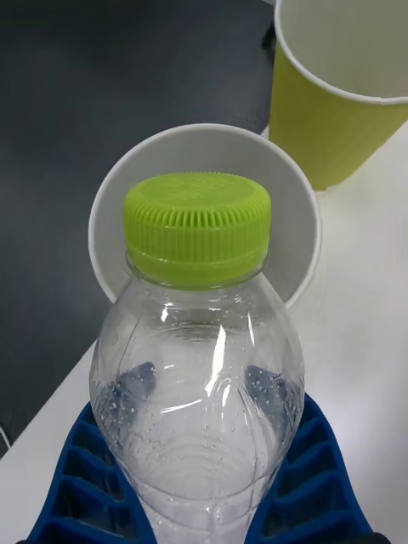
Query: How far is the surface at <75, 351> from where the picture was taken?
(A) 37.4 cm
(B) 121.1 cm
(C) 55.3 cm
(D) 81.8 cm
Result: B
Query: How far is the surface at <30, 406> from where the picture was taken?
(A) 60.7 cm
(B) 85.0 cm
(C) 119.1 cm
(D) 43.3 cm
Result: C
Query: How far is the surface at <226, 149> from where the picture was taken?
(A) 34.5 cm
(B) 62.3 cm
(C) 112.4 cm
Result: A
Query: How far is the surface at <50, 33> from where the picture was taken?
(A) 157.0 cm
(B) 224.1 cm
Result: A
